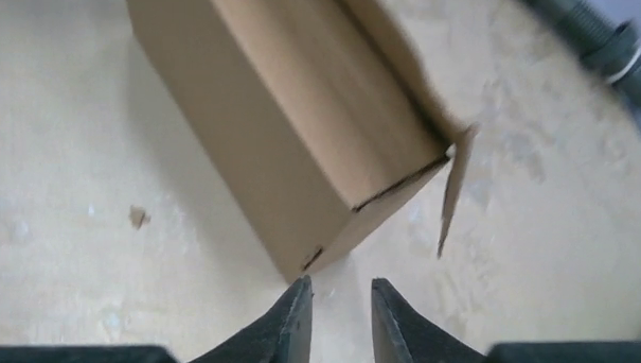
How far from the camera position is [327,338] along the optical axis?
0.350 m

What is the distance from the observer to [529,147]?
486mm

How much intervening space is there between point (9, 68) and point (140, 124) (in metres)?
0.106

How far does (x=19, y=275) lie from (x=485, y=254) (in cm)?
36.8

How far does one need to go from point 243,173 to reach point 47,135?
6.32 inches

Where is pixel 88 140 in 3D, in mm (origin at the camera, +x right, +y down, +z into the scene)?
(-178, -31, 365)

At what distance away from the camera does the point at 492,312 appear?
0.393m

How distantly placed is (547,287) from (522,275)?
28 mm

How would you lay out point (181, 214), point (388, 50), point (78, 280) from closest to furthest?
point (388, 50), point (78, 280), point (181, 214)

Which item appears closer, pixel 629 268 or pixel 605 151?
pixel 629 268

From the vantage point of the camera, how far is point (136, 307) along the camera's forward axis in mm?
325

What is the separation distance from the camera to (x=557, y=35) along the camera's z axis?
57.6cm

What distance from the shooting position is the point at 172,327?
1.069 ft

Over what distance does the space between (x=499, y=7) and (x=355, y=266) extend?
395 mm

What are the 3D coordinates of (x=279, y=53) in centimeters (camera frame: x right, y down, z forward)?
(-1.9, -6.0, 21.9)

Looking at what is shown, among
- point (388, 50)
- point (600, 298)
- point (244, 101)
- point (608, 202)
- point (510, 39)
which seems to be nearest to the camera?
point (388, 50)

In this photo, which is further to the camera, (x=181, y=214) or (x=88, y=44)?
(x=88, y=44)

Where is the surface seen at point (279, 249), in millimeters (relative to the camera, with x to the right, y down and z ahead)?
(-29, 49, 334)

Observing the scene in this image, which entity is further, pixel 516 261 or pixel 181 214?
pixel 516 261

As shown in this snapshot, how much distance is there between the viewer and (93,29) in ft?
1.332

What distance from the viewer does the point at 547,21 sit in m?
0.573

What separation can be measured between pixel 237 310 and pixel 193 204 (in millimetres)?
89

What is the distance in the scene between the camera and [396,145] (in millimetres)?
210
